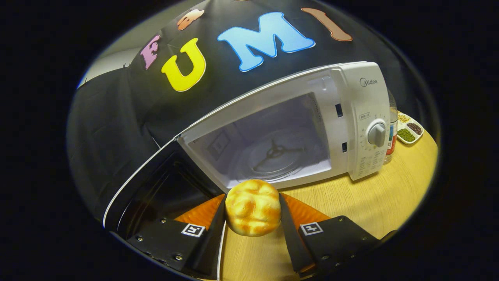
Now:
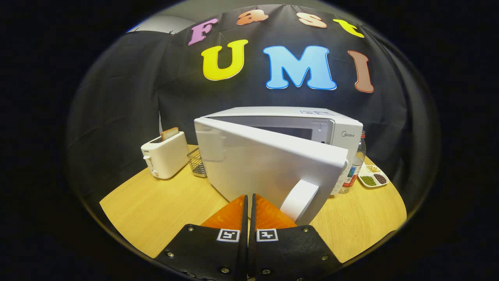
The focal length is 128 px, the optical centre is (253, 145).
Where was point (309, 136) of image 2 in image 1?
[315, 104]
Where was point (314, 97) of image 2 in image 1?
[298, 61]
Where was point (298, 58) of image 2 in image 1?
[257, 30]
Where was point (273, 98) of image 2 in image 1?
[255, 79]
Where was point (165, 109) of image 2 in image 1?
[159, 136]
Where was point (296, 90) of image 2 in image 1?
[275, 61]
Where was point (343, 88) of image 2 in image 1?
[322, 43]
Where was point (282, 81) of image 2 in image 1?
[255, 58]
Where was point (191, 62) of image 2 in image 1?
[158, 83]
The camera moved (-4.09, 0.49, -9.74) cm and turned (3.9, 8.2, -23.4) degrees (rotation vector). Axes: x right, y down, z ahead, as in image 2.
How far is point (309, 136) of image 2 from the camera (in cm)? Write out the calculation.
Same point in image 1: (315, 104)
Lens distortion: too large to triangulate
Depth by eye ~ 25.4 cm
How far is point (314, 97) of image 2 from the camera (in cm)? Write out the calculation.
Same point in image 1: (298, 61)
Lens distortion: too large to triangulate
Depth by eye ~ 52.3 cm
